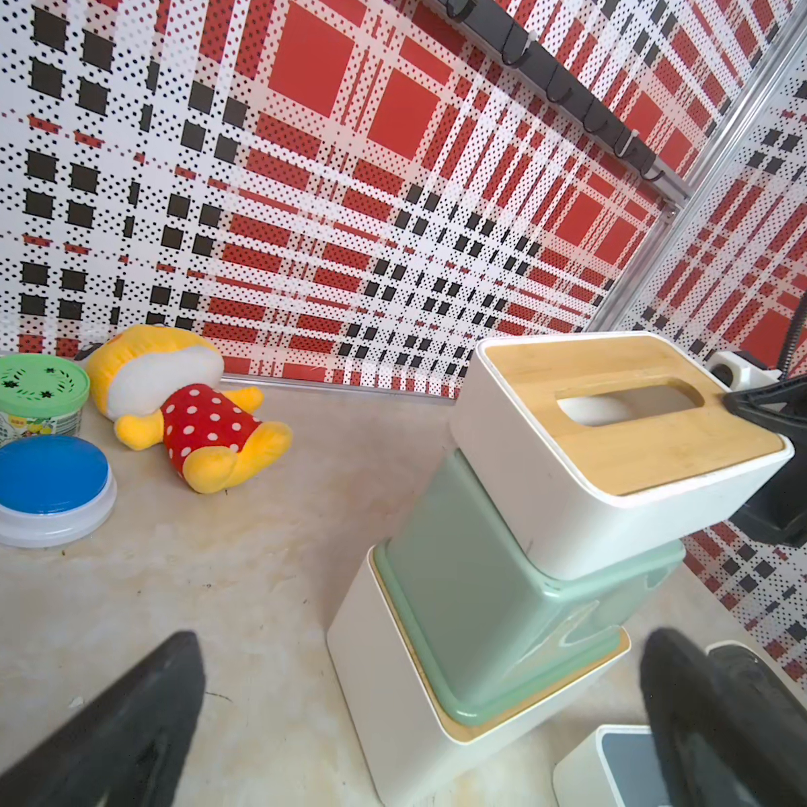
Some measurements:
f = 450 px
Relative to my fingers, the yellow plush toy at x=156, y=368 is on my left.
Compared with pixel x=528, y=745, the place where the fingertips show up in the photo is higher.
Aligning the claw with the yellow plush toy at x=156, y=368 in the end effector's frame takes 243mm left and 76mm down.
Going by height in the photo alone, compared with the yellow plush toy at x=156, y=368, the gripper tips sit lower.
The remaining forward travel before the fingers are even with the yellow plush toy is 320mm.
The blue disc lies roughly 366mm from the fingertips.
